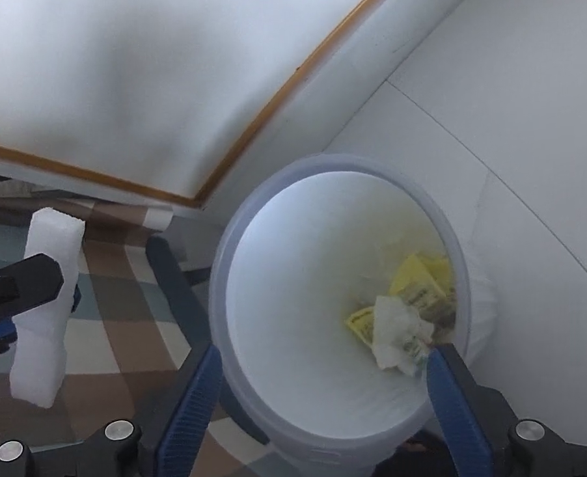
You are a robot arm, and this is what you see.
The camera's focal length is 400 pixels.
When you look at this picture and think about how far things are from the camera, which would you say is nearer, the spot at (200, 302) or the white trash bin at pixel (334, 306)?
the white trash bin at pixel (334, 306)
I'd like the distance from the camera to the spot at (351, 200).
~31.5 centimeters
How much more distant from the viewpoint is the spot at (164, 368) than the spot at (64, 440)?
~12.6 centimeters
